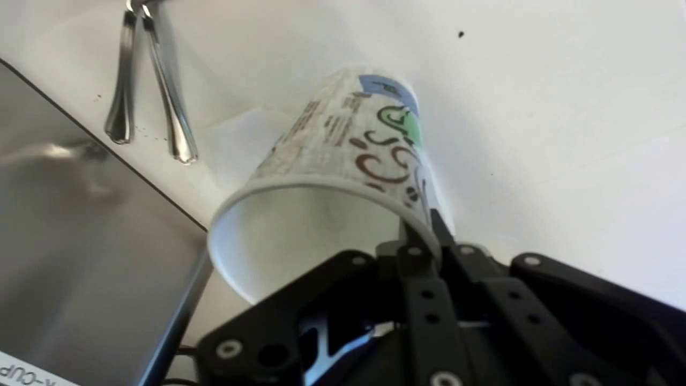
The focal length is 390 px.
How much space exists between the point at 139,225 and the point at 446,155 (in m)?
0.228

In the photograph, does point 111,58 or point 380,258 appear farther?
point 111,58

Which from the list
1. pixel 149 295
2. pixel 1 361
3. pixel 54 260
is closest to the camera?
pixel 1 361

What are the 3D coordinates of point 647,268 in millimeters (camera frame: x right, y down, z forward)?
(240, 59, 313)

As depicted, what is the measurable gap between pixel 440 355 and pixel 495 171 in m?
0.219

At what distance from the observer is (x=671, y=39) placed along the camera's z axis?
20.4cm

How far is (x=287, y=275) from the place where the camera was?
0.670 ft

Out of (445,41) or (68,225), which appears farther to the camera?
(68,225)

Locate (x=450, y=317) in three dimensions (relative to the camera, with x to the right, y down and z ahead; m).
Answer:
(0.024, 0.028, 0.089)

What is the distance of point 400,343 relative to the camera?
0.292 feet

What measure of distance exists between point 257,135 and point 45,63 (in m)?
0.143

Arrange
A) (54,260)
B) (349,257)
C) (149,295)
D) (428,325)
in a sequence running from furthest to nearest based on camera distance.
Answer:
(149,295), (54,260), (349,257), (428,325)

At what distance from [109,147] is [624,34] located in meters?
0.342

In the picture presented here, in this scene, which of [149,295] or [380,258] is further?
[149,295]

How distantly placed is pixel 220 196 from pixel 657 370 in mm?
291

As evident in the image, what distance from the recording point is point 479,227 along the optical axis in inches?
12.05

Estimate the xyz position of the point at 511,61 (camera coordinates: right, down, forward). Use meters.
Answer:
(0.093, -0.075, 0.221)

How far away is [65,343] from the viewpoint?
0.217 metres

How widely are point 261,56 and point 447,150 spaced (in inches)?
5.28

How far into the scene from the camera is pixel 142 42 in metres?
0.242

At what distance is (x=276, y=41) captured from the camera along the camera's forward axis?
231 millimetres

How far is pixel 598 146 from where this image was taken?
0.248m

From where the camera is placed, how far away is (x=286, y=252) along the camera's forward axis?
0.209 metres
